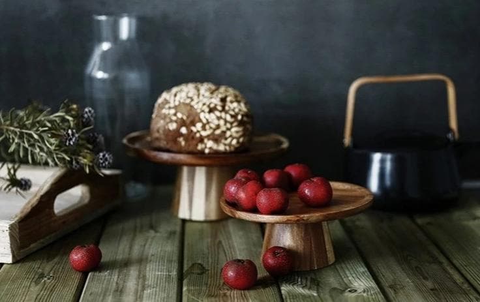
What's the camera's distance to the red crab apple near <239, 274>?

approximately 1.391 m

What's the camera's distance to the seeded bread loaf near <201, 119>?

approximately 1.607 m

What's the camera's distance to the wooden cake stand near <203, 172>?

approximately 1.641 m

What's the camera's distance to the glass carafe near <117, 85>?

approximately 1.750 m

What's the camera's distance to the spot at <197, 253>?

approximately 1.530 m

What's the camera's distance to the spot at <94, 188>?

approximately 1.644 m

